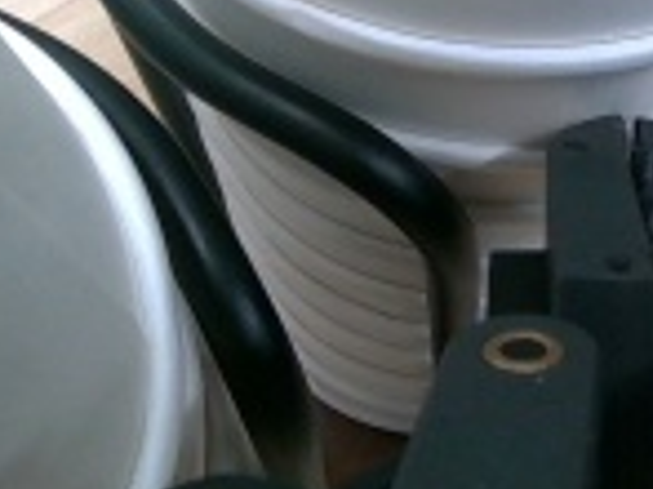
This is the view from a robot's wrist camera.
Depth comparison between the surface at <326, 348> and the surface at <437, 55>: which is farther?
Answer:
The surface at <326, 348>
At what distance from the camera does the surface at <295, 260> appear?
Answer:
~15.2 cm
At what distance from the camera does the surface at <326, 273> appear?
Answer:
~15.0 cm
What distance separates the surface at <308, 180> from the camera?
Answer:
~12.7 cm
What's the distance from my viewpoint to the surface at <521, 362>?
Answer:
~7.5 cm
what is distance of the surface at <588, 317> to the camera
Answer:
~7.8 cm
